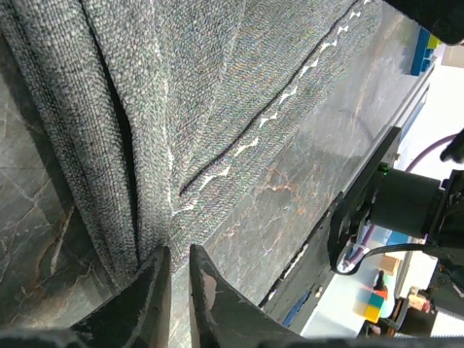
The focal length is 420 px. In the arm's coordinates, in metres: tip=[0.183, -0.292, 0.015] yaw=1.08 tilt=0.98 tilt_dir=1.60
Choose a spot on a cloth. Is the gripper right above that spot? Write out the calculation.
Cloth: at (180, 67)
Spot straight below the gripper: (151, 244)
Gap right in the image ≈ 0.002 m
Gap up in the image ≈ 0.064 m
Image right, in the arm's axes = (cos(yaw), sin(yaw)) = (cos(1.08), sin(1.08)) = (0.471, 0.882)
Image up, in the arm's axes = (-sin(yaw), cos(yaw)) = (-0.882, 0.471)
Move = gap right × image right + gap up × image up = 0.002 × (0.471, 0.882) + 0.064 × (-0.882, 0.471) = (-0.056, 0.032) m
Goal = tip + move = (0.183, -0.292) + (-0.056, 0.032) = (0.127, -0.260) m
Distance to move = √((-0.056)² + 0.032²) = 0.064 m
Lined up (within 0.02 m)? 0.064 ≥ 0.02, so no
